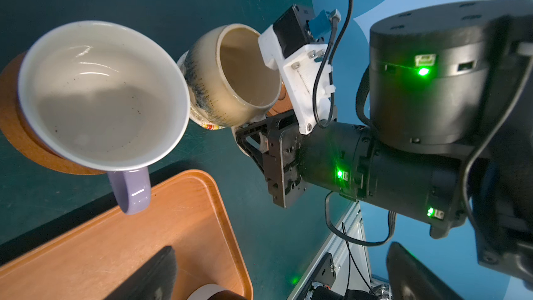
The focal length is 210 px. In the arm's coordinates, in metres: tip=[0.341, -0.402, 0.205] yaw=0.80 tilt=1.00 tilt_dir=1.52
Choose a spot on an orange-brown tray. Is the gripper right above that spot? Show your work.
Orange-brown tray: pixel (78, 266)
Spot straight below the gripper: (140, 201)
Gap right in the image ≈ -0.043 m
Gap up in the image ≈ -0.045 m
Image right, in the arm's axes = (cos(yaw), sin(yaw)) = (cos(0.80), sin(0.80)) = (0.697, 0.717)
Image up, in the arm's axes = (-sin(yaw), cos(yaw)) = (-0.717, 0.697)
Move = gap right × image right + gap up × image up = -0.043 × (0.697, 0.717) + (-0.045) × (-0.717, 0.697) = (0.002, -0.062) m
New position = tip + move = (0.341, -0.402) + (0.002, -0.062) = (0.343, -0.464) m
Distance to move = √(0.002² + (-0.062)²) = 0.062 m
Lined up (within 0.02 m)? 0.062 ≥ 0.02, so no
